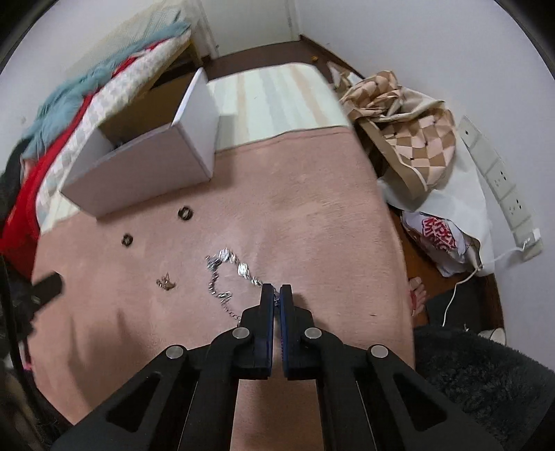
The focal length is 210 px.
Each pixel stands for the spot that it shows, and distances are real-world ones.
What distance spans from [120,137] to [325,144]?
27.7 cm

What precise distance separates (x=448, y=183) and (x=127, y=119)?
71.8 cm

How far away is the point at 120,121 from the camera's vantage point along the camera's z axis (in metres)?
0.200

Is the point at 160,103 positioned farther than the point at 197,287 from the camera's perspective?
Yes

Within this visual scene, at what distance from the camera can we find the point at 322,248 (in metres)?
0.146

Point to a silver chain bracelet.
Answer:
(243, 270)

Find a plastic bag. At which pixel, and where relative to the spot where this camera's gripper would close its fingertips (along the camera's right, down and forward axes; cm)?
(441, 239), offset (38.3, -2.7, 26.0)

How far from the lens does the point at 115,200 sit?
0.598 feet

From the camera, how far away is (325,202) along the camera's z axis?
0.525 ft

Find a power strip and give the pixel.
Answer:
(503, 187)

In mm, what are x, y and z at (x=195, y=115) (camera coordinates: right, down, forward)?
(-71, -106, 157)

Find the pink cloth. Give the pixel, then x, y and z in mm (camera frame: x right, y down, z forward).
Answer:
(305, 222), at (22, -10, 156)

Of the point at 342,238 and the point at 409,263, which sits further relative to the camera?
the point at 409,263

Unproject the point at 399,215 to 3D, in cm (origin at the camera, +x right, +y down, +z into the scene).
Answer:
(38.7, -6.5, 59.2)

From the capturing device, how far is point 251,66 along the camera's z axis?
1285mm

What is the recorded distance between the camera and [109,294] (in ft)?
0.515

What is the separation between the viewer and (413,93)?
0.489m

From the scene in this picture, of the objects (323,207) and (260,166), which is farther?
(260,166)

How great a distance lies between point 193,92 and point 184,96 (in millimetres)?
14

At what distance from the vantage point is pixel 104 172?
0.143m

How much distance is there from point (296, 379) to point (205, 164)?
172 mm
